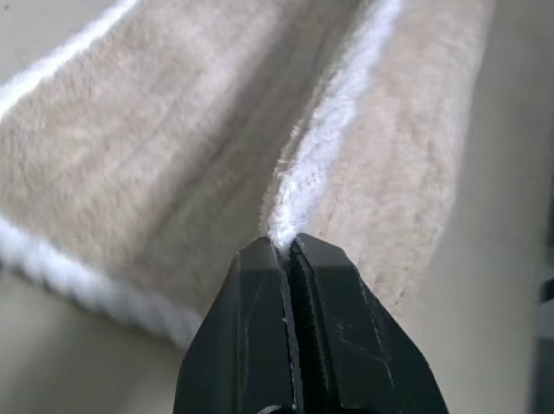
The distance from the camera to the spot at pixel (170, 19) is 0.20 metres.
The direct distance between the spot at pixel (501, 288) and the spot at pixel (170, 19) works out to 0.16 metres.
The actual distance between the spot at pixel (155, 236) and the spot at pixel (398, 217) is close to 0.07 metres.
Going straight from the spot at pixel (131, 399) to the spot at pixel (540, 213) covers 0.16 metres.
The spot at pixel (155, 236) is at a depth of 0.15 metres.
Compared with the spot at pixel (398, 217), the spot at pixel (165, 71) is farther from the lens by 0.03 metres.
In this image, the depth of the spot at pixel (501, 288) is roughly 0.17 metres.
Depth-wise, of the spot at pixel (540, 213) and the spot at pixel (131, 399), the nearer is the spot at pixel (131, 399).
